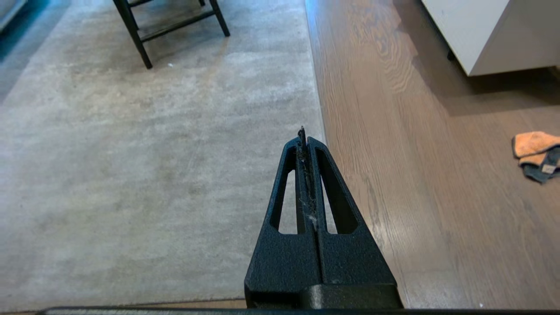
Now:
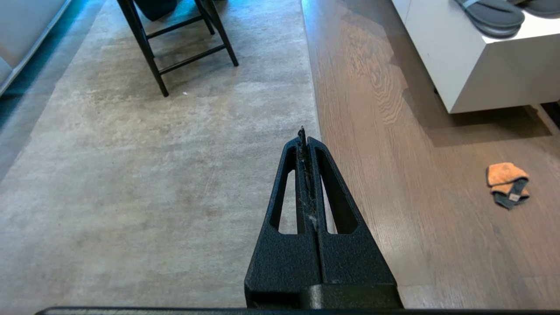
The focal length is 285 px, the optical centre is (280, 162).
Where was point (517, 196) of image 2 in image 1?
[552, 167]
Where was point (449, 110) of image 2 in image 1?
[469, 72]
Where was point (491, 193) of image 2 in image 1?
[519, 166]
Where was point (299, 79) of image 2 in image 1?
[296, 48]
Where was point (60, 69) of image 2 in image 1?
[36, 43]
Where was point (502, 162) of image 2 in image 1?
[530, 131]
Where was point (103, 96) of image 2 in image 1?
[80, 69]
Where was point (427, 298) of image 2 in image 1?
[448, 286]
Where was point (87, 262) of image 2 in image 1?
[50, 247]
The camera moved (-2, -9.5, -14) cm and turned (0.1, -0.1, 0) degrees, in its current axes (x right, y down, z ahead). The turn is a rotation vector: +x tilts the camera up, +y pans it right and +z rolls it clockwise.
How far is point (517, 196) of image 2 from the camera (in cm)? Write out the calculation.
Same point in image 1: (552, 167)
Lens distortion: small
Corrected for the turn = (552, 167) rotated by (-0.1, 0.1, 0) degrees = (553, 168)
Shift in x = 553 - 517 = 36 px
Pixels from centre = 553 - 280 = 273 px
Depth = (focal length * move right - pixels from centre * move ahead) / shift = (285 * (-2) - 273 * (-14)) / 36 = (-570 - (-3822)) / 36 = 3252 / 36 = 90.3 cm
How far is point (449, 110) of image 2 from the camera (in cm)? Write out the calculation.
Same point in image 1: (469, 72)
Lens distortion: small
Corrected for the turn = (469, 72) rotated by (-0.1, 0.1, 0) degrees = (470, 72)
Shift in y = 72 - 110 = -38 px
Pixels from centre = 72 - 162 = -90 px
Depth = (focal length * move down - pixels from centre * move ahead) / shift = (285 * (-9.5) - (-90) * (-14)) / (-38) = (-2707.5 - 1260) / (-38) = -3967.5 / (-38) = 104.4 cm
